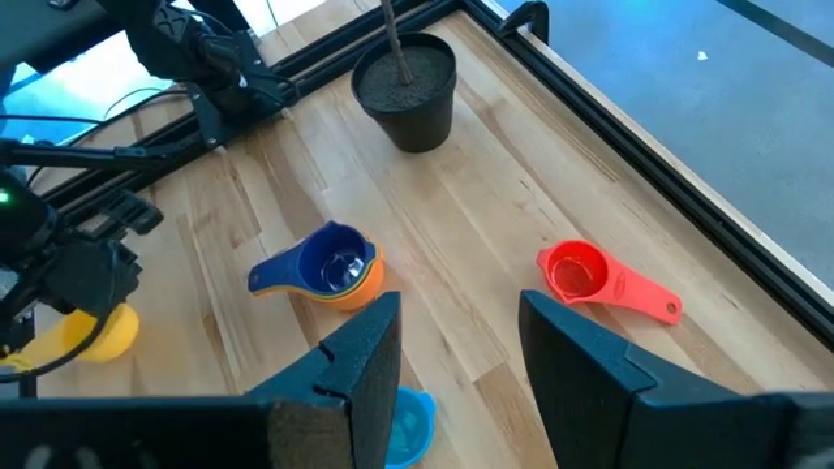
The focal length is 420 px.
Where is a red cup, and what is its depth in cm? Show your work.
Location: (589, 278)
Edges: (538, 265), (668, 290)
Span in pixels = √((668 − 538)² + (290 − 265)²) = 132 px
Physical span ≈ 12.2 cm
Distance = focal length × physical span / span in pixels = 420 × 12.2 / 132 = 38.8 cm
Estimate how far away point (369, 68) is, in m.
0.503
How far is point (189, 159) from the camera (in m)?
0.613
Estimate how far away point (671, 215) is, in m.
0.437
